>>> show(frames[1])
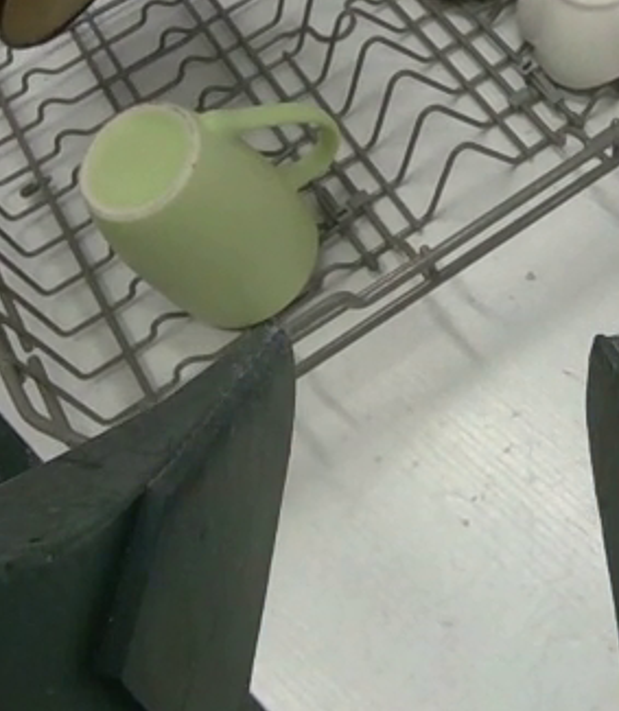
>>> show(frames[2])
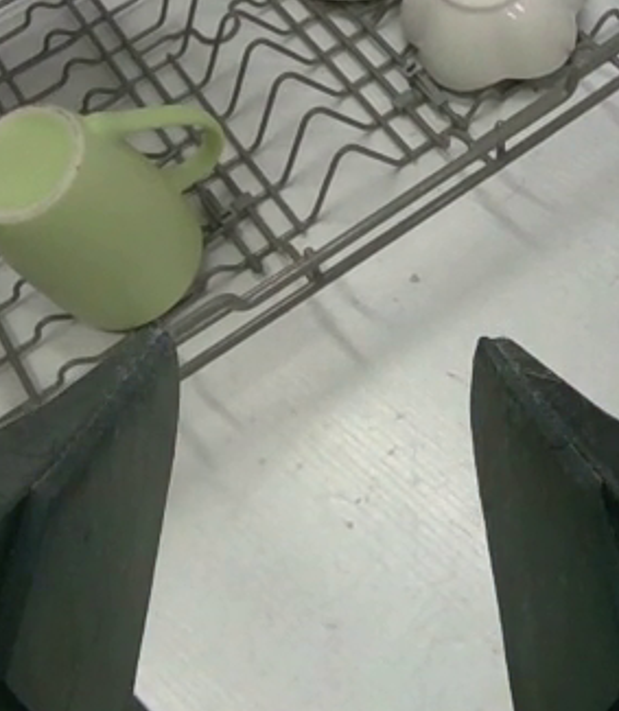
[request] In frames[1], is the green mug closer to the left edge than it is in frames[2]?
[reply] No
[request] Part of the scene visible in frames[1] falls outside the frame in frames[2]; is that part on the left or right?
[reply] Left
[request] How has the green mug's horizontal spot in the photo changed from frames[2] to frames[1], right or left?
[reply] Right
